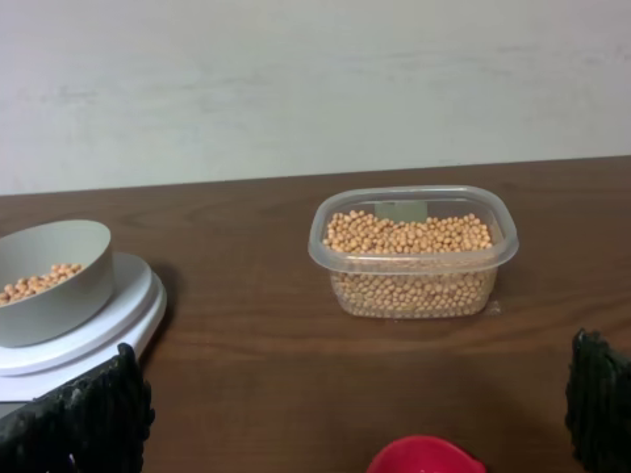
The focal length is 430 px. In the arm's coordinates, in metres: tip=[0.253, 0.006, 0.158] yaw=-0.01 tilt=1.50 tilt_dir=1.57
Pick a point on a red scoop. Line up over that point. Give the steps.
Red scoop: at (420, 453)
Going straight down, the gripper lands: below the picture
Error right in the picture ~ 0.025 m
Error up in the picture ~ 0.070 m
Picture right, in the arm's axes = (cos(yaw), sin(yaw)) = (cos(-0.01), sin(-0.01)) = (1.000, -0.010)
Picture up, in the arm's axes = (-sin(yaw), cos(yaw)) = (0.010, 1.000)
Move = error right * picture right + error up * picture up = 0.025 * (1.000, -0.010) + 0.070 * (0.010, 1.000) = (0.026, 0.070) m
New position = tip + move = (0.253, 0.006) + (0.026, 0.070) = (0.279, 0.076) m
Distance to move = sqrt(0.026**2 + 0.070**2) = 0.075 m
Lined up before the move (within 0.02 m)? 0.075 >= 0.02, so no
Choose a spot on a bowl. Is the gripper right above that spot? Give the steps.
Bowl: at (33, 319)
Going straight down, the gripper lands: below the picture
Error right in the picture ~ -0.224 m
Error up in the picture ~ 0.155 m
Picture right, in the arm's axes = (cos(yaw), sin(yaw)) = (cos(-0.01), sin(-0.01)) = (1.000, -0.010)
Picture up, in the arm's axes = (-sin(yaw), cos(yaw)) = (0.010, 1.000)
Move = error right * picture right + error up * picture up = -0.224 * (1.000, -0.010) + 0.155 * (0.010, 1.000) = (-0.222, 0.157) m
New position = tip + move = (0.253, 0.006) + (-0.222, 0.157) = (0.031, 0.163) m
Distance to move = sqrt((-0.222)**2 + 0.157**2) = 0.272 m
Lined up (within 0.02 m)? 0.272 >= 0.02, so no
